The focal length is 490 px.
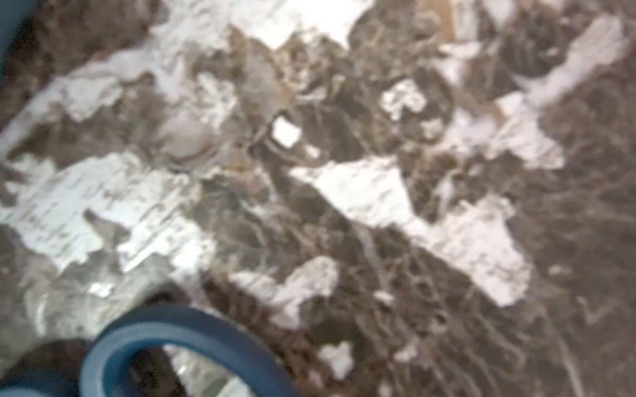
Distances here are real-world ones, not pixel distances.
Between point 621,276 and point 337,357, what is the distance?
57 millimetres

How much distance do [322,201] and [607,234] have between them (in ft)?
0.183

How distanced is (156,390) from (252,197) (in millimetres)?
40

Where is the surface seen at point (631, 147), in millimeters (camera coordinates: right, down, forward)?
(60, -9, 92)

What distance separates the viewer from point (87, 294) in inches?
3.77

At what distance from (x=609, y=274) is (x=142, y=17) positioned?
3.92 inches

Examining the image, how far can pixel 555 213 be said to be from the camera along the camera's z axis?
0.094 metres

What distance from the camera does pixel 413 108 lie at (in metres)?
0.091

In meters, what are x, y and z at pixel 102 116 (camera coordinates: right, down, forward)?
(-0.040, -0.014, 0.092)

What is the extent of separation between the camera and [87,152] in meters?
0.092

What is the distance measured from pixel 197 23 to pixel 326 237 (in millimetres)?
44

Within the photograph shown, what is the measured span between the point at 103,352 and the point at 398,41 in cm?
7.5

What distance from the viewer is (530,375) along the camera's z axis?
0.321ft

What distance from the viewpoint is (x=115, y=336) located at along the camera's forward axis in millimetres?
90

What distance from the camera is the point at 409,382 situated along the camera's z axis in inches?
3.86

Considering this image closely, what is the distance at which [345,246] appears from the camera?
95 mm

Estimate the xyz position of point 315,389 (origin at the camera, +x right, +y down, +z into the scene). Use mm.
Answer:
(0, 35, 98)

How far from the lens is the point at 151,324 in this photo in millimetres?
90
